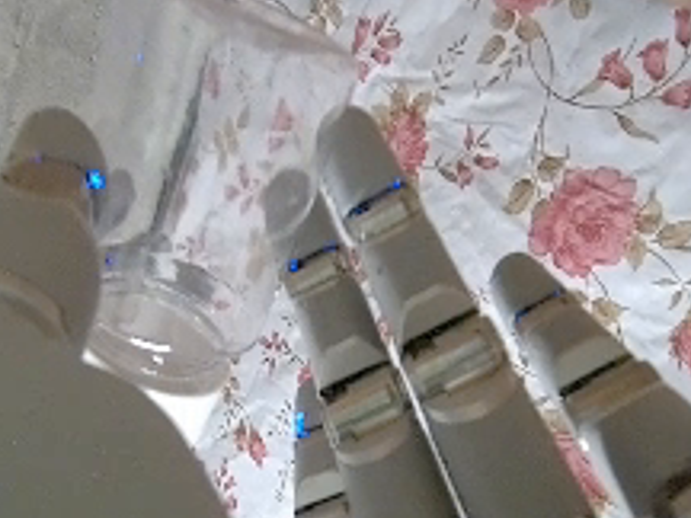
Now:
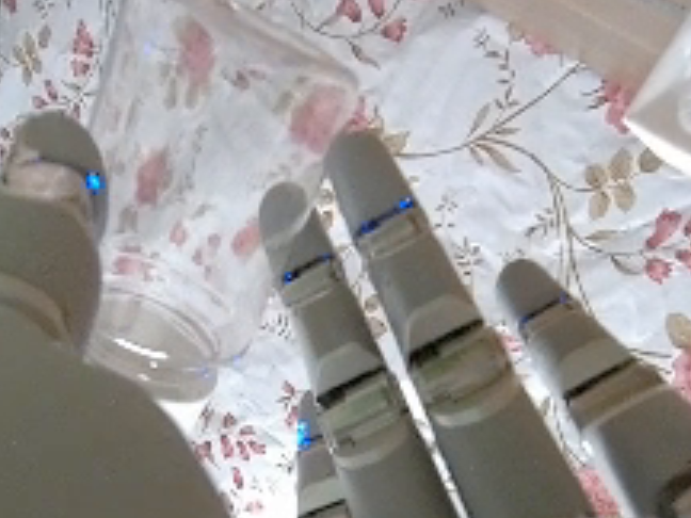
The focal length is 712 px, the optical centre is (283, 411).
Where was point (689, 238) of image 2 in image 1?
out of view
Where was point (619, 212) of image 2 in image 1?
out of view
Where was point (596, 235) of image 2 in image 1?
out of view
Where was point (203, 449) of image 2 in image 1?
out of view
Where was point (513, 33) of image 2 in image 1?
out of view
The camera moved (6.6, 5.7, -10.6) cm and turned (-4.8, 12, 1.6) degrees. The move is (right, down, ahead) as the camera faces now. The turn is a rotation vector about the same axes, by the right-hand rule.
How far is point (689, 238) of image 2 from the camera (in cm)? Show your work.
Same point in image 1: out of view, so can't triangulate
Depth by eye: about 54.8 cm
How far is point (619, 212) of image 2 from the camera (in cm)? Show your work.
Same point in image 1: out of view, so can't triangulate
Depth by eye: about 57.0 cm
